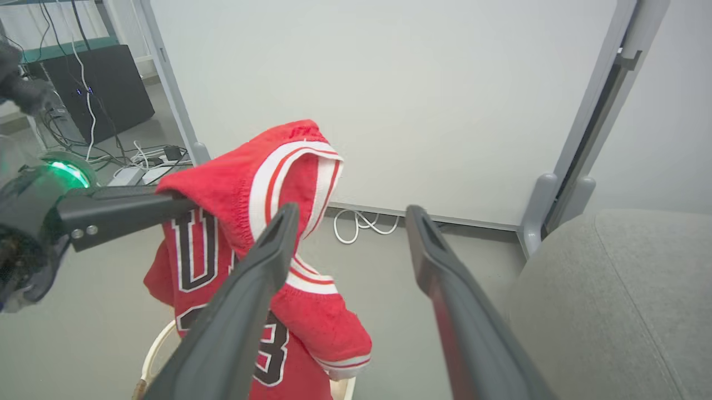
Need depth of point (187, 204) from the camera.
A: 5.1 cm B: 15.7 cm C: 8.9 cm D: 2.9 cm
B
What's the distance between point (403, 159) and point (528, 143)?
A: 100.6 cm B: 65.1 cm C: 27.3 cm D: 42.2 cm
C
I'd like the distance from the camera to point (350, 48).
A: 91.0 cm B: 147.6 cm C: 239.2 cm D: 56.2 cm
D
